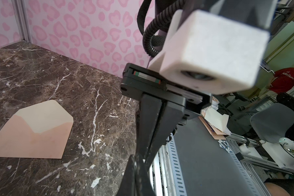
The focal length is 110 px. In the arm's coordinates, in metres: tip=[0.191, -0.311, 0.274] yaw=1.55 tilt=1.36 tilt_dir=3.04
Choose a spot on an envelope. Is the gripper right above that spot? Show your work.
Envelope: pixel (32, 135)
Going straight down, the gripper lands at: (133, 160)
Offset right in the image ≈ -0.205 m
Offset up in the image ≈ 0.138 m
Image right, in the arm's axes = (cos(yaw), sin(yaw)) = (cos(1.55), sin(1.55)) = (0.021, 1.000)
Image up, in the arm's axes = (-sin(yaw), cos(yaw)) = (-1.000, 0.021)
Move = offset right × image right + offset up × image up = -0.205 × (0.021, 1.000) + 0.138 × (-1.000, 0.021) = (-0.142, -0.202) m
Target = tip + move = (0.191, -0.311) + (-0.142, -0.202) = (0.049, -0.513) m
Distance to move = √((-0.142)² + (-0.202)²) = 0.247 m
Lined up (within 0.02 m)? 0.247 ≥ 0.02, so no
